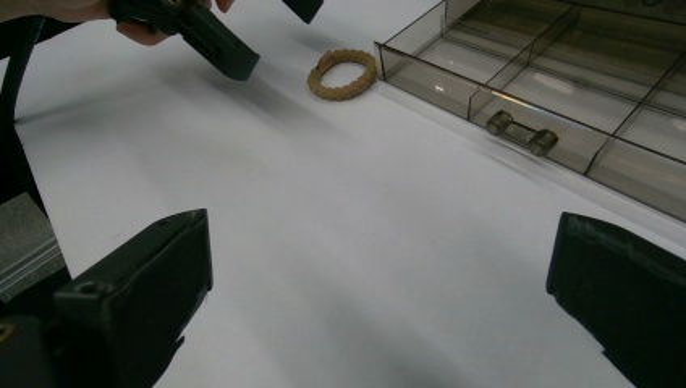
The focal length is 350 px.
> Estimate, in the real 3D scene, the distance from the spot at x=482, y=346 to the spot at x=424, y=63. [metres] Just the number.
0.159
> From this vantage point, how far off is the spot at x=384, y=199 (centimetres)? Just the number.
19.5
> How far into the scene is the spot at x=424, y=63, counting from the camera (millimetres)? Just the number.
214
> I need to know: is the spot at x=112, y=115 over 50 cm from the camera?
No.
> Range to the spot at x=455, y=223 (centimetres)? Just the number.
17.7
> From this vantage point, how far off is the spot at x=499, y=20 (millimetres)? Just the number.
277
